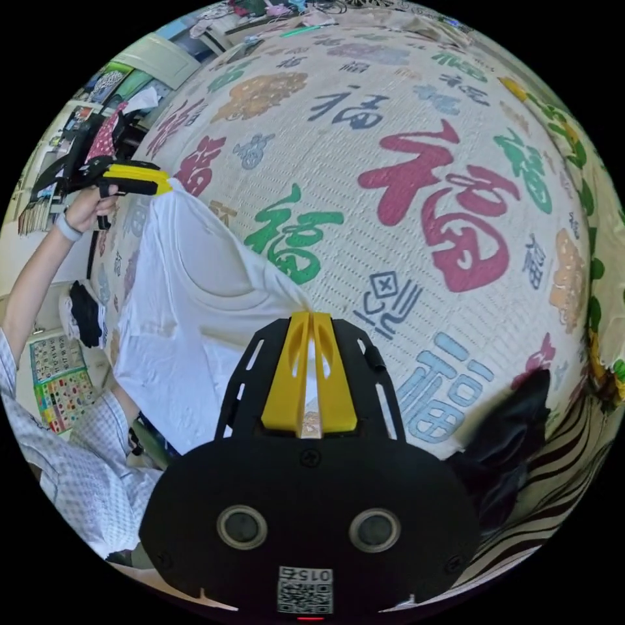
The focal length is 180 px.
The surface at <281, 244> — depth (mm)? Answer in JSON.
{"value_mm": 178}
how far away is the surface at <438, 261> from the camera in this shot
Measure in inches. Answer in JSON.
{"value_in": 5.7}
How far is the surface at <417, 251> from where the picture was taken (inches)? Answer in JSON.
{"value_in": 5.8}
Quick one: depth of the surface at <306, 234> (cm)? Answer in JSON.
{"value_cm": 17.0}
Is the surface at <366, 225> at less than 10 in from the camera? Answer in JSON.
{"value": true}
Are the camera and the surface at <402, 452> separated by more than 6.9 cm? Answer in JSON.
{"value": false}
